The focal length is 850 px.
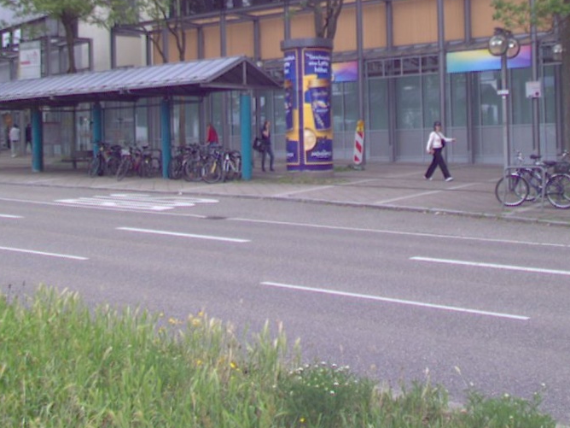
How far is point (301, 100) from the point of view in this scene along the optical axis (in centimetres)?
2496

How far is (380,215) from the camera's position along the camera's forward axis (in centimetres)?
1797

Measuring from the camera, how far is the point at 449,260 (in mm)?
11233

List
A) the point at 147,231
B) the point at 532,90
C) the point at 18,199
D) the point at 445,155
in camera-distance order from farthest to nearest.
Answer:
the point at 445,155 → the point at 532,90 → the point at 18,199 → the point at 147,231

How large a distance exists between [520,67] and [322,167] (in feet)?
25.7

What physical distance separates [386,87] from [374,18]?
9.00 feet

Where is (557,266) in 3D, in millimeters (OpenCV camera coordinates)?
(3461, 628, 10824)

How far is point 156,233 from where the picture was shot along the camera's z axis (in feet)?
48.2

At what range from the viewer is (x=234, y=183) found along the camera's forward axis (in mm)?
25575

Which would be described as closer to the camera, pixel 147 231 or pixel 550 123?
pixel 147 231

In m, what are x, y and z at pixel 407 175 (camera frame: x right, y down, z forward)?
(3.98, -1.21, 27.51)

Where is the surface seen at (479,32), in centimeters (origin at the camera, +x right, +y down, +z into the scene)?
(722, -652, 3076)

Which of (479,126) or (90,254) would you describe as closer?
(90,254)

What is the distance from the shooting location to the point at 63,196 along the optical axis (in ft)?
79.3

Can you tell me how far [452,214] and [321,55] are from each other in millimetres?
9132

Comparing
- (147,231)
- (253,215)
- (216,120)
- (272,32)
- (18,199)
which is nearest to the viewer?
(147,231)

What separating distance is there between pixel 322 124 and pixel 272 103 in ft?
39.7

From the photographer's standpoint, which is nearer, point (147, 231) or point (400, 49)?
point (147, 231)

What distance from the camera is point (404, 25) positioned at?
32618 millimetres

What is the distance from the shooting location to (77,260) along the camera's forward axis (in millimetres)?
11138

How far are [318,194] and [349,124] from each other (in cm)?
1317

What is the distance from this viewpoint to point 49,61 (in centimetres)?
4144

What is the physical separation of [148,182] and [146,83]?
3.23m
